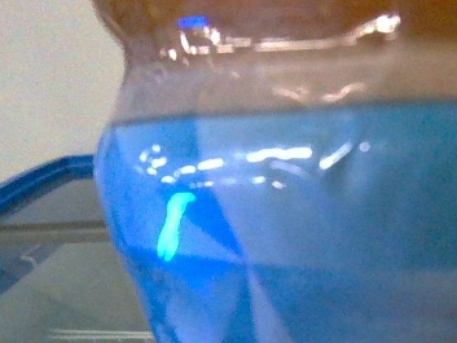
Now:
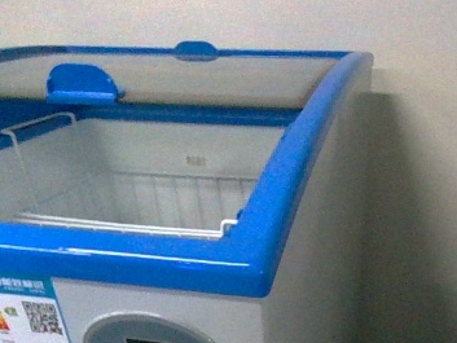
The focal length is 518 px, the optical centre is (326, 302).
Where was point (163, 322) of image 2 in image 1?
out of view
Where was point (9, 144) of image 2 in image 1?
[31, 270]
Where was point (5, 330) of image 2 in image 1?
out of view
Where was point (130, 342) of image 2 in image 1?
out of view
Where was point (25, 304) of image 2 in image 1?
out of view
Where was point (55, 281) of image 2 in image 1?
out of view
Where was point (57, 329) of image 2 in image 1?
out of view
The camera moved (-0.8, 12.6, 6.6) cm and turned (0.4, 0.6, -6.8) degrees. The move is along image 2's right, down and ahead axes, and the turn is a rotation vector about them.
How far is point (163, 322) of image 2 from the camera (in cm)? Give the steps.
Same point in image 1: out of view, so can't triangulate
Depth ≈ 35.5 cm
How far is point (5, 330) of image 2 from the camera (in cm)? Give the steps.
Same point in image 1: out of view, so can't triangulate
Depth ≈ 39.3 cm
